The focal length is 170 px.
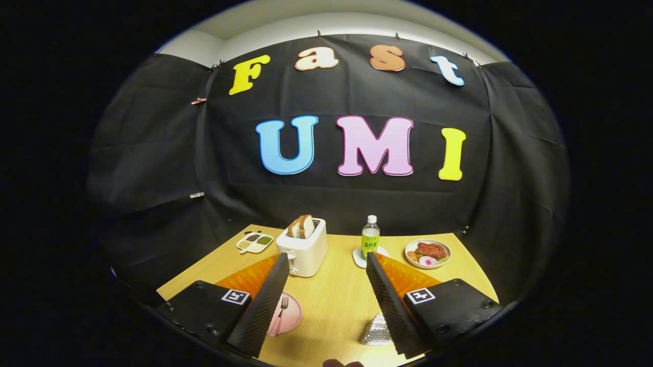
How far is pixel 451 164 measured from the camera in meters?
0.659

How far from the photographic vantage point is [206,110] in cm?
78.5

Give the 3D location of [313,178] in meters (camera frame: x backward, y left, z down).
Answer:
(-0.802, 0.083, -0.068)

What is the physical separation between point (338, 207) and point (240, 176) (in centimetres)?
60.7

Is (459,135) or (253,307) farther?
(459,135)

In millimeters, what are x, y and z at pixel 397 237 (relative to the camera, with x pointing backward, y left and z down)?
(-742, -327, 265)

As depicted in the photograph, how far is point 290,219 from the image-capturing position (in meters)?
0.900

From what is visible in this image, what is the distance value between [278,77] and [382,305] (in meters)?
1.038

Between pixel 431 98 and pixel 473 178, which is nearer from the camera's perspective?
pixel 431 98

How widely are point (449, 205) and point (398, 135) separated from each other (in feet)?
1.628

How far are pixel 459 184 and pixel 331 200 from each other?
0.681 meters

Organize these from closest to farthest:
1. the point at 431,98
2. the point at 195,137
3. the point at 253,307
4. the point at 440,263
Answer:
the point at 253,307 < the point at 440,263 < the point at 431,98 < the point at 195,137

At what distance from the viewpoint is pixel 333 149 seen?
746 mm

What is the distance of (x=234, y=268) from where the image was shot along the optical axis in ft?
1.751

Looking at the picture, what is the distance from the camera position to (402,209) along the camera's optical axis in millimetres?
769

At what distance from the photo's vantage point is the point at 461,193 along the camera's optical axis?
0.686 m

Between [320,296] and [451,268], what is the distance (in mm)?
477

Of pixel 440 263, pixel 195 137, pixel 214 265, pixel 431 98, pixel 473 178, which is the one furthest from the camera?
pixel 195 137

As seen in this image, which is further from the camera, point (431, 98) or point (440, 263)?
point (431, 98)

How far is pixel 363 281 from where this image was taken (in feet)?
1.559

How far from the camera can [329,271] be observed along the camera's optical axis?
54.7cm

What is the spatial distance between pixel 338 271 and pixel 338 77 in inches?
38.46

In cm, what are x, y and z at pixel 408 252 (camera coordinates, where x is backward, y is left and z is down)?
(-57.9, -31.4, 28.4)
